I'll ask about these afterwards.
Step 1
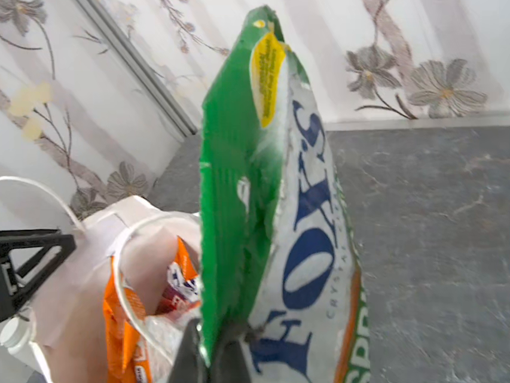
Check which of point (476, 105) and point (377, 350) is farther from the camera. point (476, 105)
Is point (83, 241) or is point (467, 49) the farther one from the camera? point (467, 49)
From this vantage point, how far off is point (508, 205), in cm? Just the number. 51
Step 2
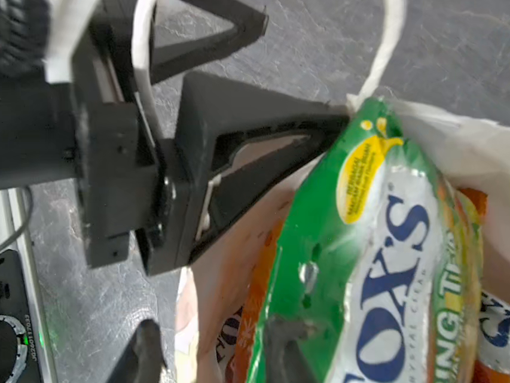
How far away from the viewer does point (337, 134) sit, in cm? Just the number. 16
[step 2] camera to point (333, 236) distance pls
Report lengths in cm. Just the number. 14
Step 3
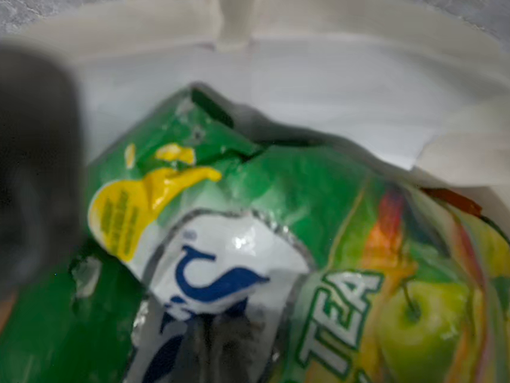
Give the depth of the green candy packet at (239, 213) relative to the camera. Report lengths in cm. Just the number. 8
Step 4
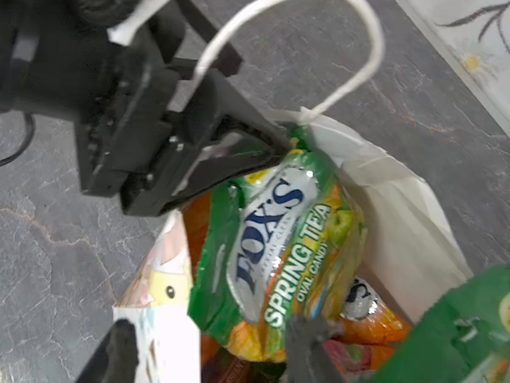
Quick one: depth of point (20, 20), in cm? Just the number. 13
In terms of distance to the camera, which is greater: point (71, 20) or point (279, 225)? point (279, 225)
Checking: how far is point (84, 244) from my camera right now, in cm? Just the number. 44
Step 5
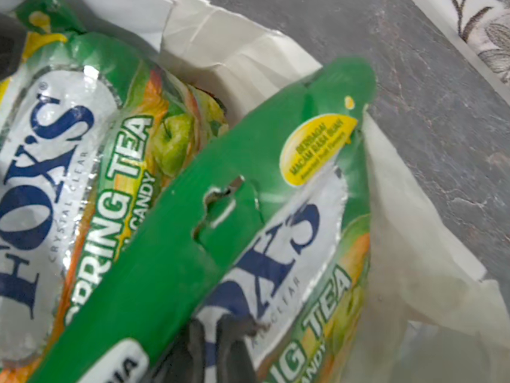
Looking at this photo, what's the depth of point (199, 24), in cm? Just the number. 12
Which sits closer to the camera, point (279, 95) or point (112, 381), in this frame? point (112, 381)
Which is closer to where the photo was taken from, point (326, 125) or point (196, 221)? point (196, 221)
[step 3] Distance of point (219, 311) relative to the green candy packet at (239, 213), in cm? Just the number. 2
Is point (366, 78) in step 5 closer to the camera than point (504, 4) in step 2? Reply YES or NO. YES.
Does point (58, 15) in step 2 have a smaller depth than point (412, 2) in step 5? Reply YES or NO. YES.
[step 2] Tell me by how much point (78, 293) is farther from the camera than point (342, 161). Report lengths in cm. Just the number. 30
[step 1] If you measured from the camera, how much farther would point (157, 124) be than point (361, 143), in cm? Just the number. 28
